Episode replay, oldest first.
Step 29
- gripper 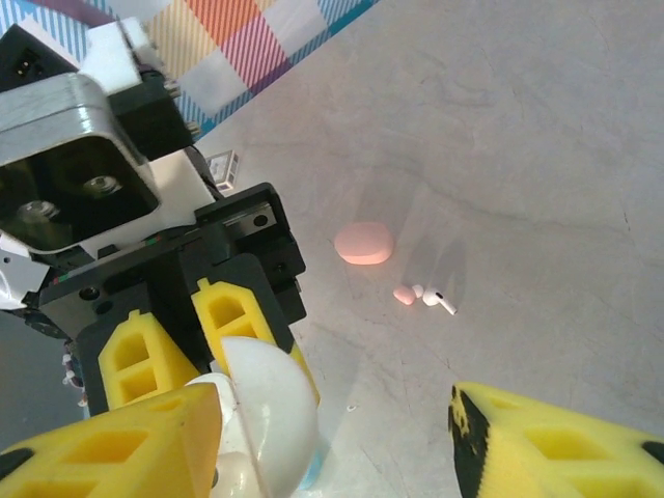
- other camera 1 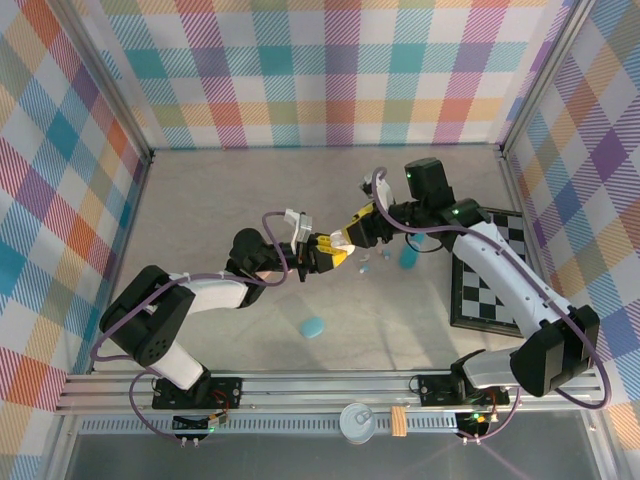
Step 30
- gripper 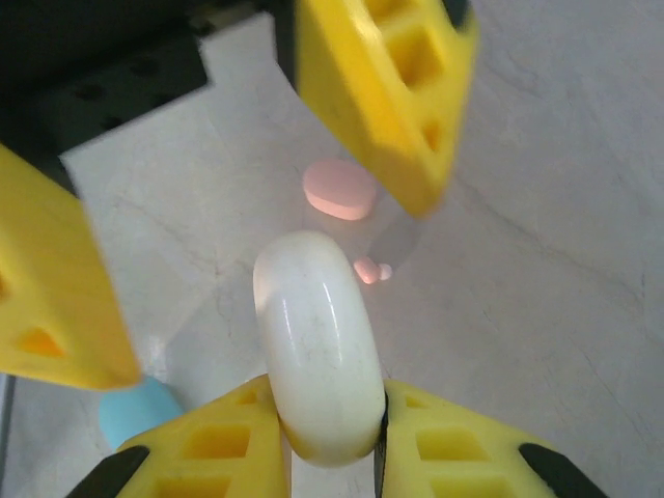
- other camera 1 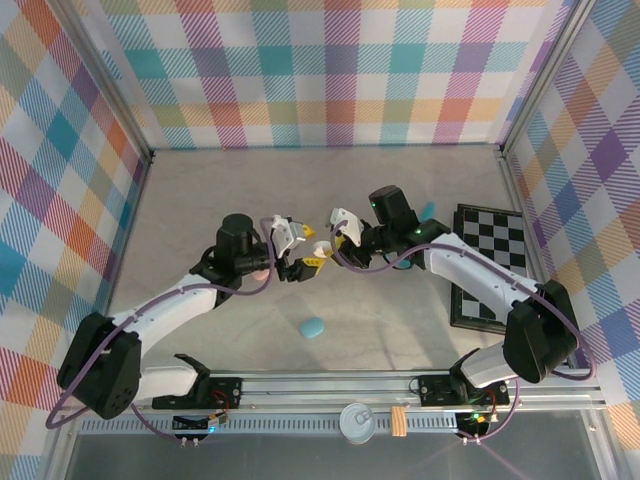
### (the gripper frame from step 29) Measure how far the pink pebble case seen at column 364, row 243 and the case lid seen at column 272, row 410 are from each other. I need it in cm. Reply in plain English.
It's about 31.3 cm.

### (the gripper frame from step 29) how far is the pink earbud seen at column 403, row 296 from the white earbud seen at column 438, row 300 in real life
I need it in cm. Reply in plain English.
3.2 cm

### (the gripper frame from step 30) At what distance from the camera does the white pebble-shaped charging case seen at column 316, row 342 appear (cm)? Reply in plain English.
I'd estimate 6.6 cm.

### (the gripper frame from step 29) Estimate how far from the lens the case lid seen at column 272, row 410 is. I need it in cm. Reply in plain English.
10.1 cm from the camera.

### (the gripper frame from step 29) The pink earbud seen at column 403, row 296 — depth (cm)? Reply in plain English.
It's 37.7 cm away.

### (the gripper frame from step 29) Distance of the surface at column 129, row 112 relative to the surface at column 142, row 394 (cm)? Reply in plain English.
Around 8.3 cm.

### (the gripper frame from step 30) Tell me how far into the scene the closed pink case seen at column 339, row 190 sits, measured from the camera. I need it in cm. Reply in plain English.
About 31.1 cm.

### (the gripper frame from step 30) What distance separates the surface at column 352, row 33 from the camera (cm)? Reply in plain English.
Depth: 7.6 cm.

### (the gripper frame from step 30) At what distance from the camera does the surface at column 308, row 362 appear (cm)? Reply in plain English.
6.6 cm from the camera.

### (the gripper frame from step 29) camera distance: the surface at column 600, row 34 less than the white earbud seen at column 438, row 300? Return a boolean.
False

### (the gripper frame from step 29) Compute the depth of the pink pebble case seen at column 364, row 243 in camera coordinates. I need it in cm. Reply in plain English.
Close to 40.7 cm.

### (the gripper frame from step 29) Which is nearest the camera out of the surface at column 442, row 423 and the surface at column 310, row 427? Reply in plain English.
The surface at column 310, row 427 is nearer the lens.

